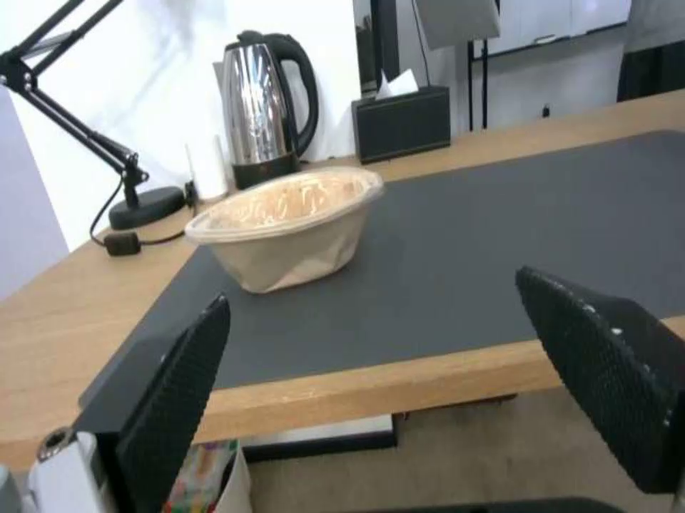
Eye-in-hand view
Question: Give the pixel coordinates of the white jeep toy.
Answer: Not in this picture.

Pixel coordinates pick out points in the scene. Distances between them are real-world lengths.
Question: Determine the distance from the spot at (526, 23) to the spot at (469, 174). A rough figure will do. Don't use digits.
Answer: Two thousand four hundred three millimetres.

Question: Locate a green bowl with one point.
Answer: No green bowl in view.

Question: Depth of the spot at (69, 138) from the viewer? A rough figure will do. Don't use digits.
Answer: Eight hundred sixty-seven millimetres.

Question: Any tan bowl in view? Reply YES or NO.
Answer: YES.

